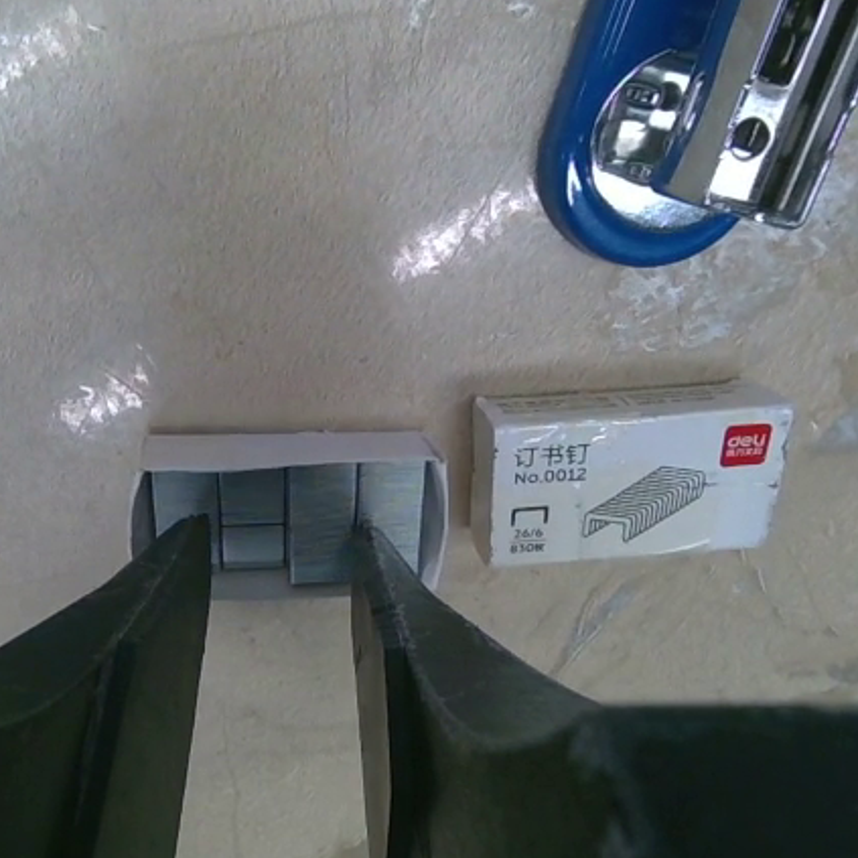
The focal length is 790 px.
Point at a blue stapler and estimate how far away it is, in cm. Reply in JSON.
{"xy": [731, 33], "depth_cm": 10.5}
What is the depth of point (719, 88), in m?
0.11
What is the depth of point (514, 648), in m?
0.18
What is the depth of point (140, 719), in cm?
8.6
